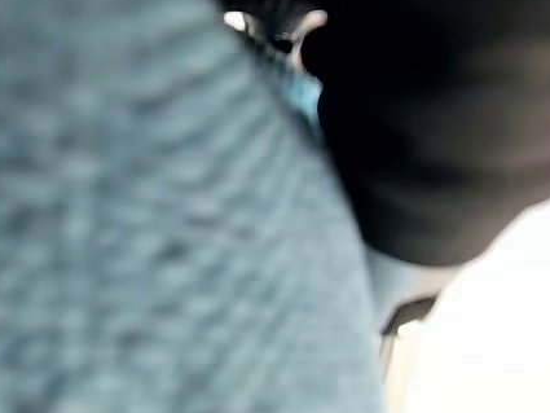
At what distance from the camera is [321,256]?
0.265ft

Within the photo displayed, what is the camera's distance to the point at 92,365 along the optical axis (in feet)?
0.175

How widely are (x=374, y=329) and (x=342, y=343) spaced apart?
17 millimetres

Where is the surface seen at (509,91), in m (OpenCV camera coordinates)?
(0.032, -0.016, 0.057)

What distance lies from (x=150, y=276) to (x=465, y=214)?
0.180 ft

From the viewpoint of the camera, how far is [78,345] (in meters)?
0.053

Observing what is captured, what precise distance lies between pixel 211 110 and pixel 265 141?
0.041ft

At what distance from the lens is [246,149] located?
0.228 feet

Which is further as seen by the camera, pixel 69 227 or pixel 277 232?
pixel 277 232

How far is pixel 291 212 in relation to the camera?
0.249 feet

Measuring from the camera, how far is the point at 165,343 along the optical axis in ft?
0.197

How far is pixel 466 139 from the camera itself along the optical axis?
2.48 inches

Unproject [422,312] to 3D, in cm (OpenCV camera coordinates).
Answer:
(4.1, 2.9, 11.4)

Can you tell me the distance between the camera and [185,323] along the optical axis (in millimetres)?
62

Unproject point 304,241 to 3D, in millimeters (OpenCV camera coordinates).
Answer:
(6, 7, 78)

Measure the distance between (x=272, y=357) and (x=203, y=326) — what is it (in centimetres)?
1.5

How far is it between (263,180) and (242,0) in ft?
0.134

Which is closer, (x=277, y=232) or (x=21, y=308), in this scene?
(x=21, y=308)

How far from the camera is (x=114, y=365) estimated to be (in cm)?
5.5
